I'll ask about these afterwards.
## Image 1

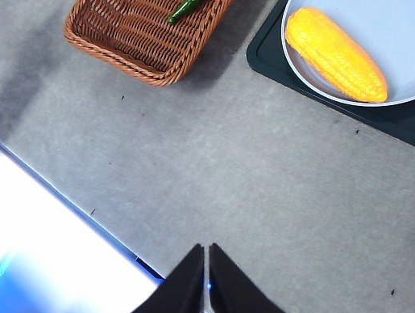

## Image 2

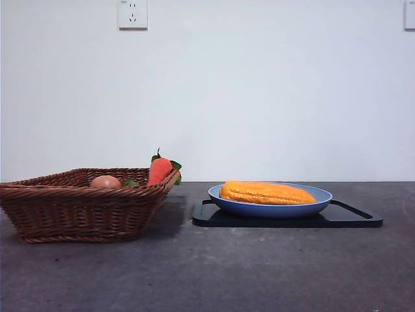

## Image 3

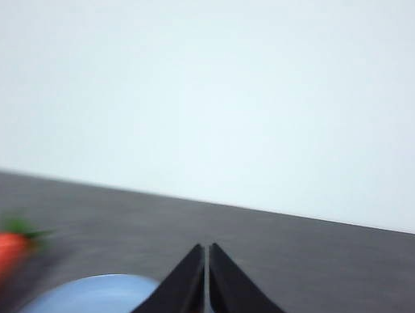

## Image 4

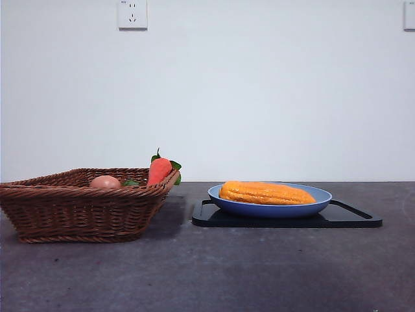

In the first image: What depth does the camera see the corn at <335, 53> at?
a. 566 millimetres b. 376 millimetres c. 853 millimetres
b. 376 millimetres
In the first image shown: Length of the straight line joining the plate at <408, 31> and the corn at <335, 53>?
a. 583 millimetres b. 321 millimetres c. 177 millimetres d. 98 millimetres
d. 98 millimetres
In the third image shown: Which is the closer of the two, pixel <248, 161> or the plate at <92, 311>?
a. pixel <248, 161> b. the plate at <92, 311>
b. the plate at <92, 311>
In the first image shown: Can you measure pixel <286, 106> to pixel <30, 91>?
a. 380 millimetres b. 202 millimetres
a. 380 millimetres
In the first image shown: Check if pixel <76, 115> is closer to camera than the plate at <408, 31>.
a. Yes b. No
b. No
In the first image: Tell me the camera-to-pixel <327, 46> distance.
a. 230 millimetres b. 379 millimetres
b. 379 millimetres
